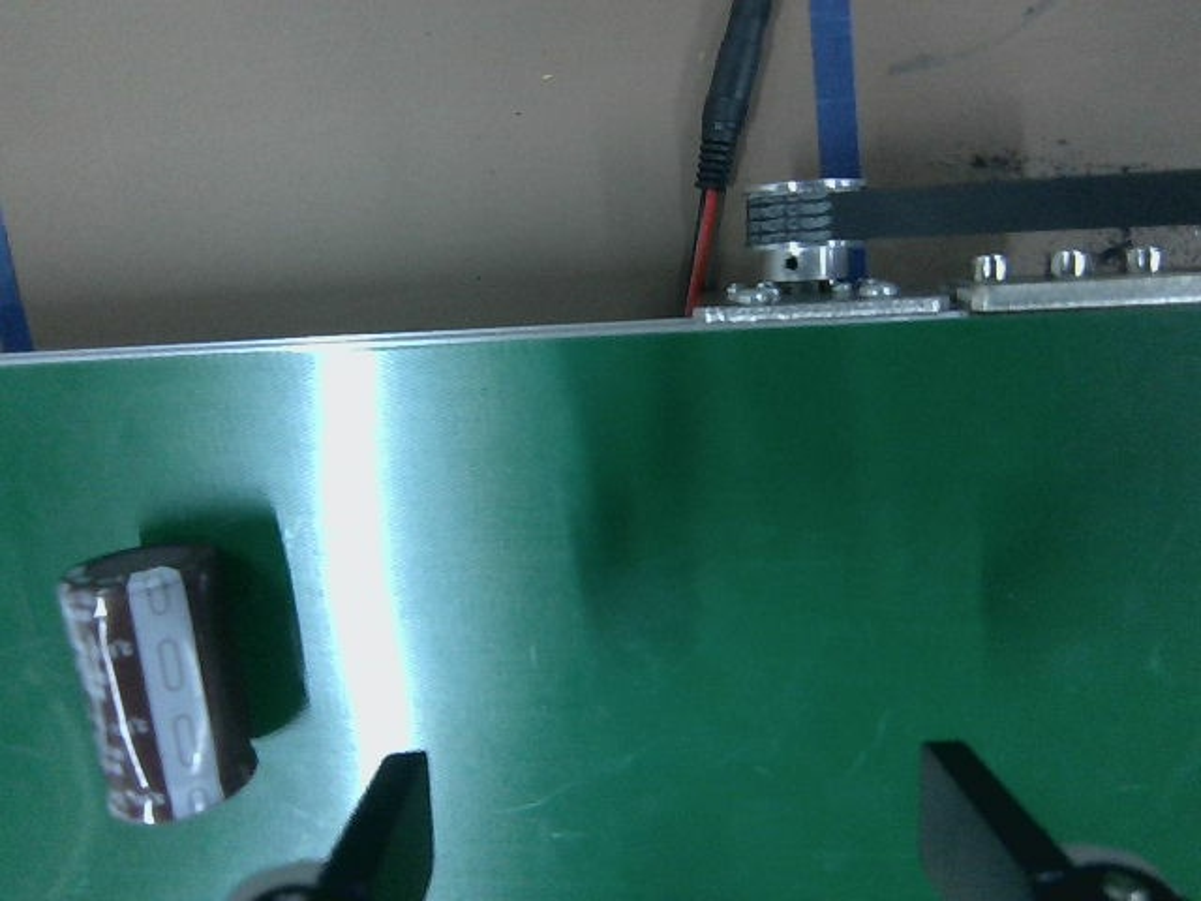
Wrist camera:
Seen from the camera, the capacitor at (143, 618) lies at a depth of 18 cm.
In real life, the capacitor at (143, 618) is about 6 cm long.
